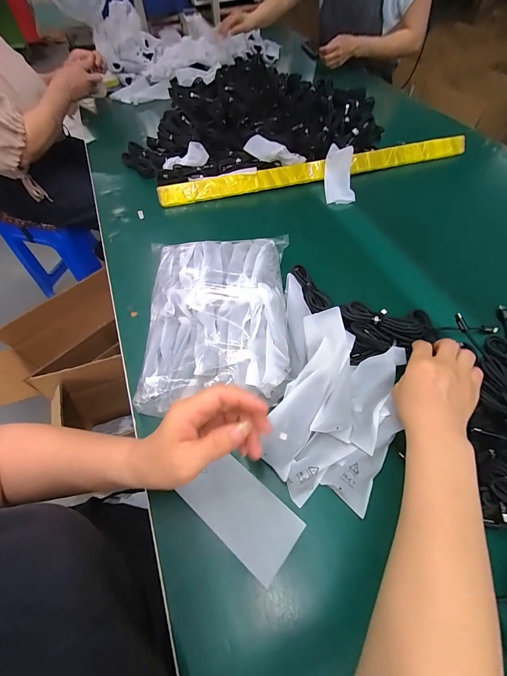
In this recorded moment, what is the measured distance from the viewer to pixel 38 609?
176mm

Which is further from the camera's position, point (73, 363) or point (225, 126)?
point (73, 363)

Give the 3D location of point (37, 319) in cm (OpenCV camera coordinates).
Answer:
(-73.7, -6.2, 96.7)

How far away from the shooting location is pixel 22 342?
965 mm

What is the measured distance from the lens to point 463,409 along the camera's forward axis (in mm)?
279

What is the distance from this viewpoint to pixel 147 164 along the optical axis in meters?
0.692

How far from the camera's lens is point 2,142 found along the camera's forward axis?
2.156 ft

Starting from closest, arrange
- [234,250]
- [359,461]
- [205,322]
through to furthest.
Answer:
[359,461] < [205,322] < [234,250]

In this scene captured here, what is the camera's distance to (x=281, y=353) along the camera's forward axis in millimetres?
345

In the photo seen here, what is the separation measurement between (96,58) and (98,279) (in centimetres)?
64.6

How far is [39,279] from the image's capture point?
4.005ft

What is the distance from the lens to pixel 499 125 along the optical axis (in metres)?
1.679

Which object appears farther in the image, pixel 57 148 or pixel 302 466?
pixel 57 148

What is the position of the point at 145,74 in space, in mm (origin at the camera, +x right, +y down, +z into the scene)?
(-365, -894, 961)

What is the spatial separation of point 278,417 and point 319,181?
0.587 metres

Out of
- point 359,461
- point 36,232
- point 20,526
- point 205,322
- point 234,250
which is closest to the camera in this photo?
point 20,526

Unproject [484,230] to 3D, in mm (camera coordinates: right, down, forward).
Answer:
(693, -323, 852)

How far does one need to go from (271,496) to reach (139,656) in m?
0.163

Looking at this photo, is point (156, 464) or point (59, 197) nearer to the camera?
point (156, 464)

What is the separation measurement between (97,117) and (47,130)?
0.539 feet

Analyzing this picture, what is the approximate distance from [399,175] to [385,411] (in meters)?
0.675

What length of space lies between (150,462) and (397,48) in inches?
56.56

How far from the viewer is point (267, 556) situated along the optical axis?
0.960 feet
